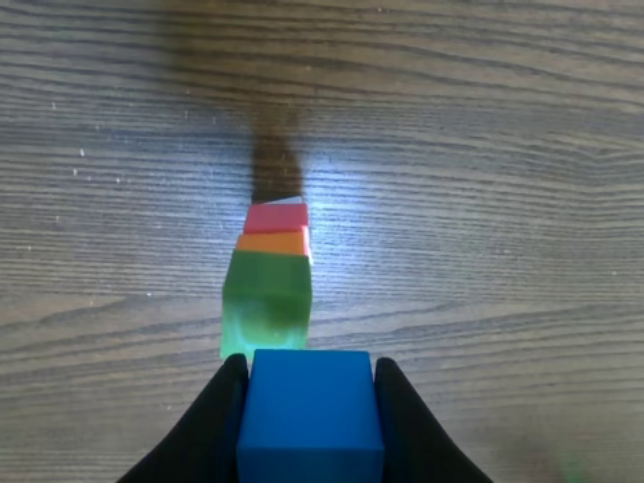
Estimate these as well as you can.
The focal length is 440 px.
From where the picture was taken, the green cube near (267, 302) is about 12.7 centimetres away.
From where the picture was taken, the blue cube near (310, 419) is about 8.2 centimetres away.
From where the picture was taken, the orange cube near (273, 244) is about 15.7 centimetres away.
